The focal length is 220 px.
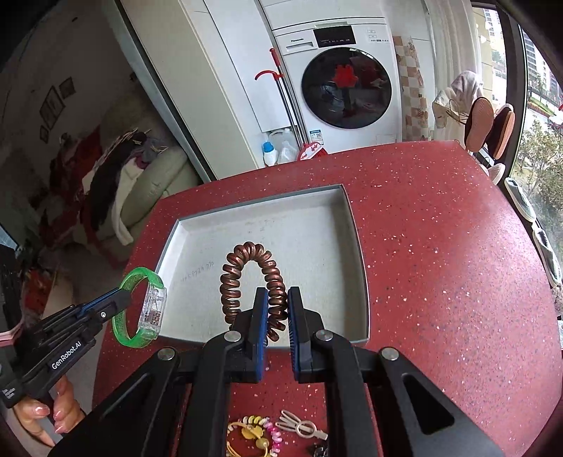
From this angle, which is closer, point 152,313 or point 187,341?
point 152,313

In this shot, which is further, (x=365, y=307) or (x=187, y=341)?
(x=187, y=341)

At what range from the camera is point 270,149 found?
1.179 metres

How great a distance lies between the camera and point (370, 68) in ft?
2.506

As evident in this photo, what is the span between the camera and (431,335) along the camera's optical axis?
164 mm

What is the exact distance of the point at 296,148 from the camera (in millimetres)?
1223

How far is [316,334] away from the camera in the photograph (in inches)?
2.91

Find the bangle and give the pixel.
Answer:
(132, 278)

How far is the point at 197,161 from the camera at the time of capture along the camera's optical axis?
1089 millimetres

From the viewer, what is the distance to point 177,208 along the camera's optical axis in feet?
1.539

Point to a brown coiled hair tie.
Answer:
(246, 260)

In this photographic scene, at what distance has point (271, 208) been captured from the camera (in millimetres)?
332

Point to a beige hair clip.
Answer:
(299, 425)

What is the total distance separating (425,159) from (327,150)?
100.5 centimetres

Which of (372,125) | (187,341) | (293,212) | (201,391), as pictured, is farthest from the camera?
(372,125)

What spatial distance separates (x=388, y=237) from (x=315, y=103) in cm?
105.4

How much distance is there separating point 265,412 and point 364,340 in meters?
0.126

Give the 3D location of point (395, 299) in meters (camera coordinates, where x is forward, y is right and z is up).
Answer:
(0.204, 0.131, -0.065)

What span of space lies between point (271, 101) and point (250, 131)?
240mm

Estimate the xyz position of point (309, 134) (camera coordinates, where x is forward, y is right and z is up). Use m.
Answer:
(1.166, 0.200, 0.627)
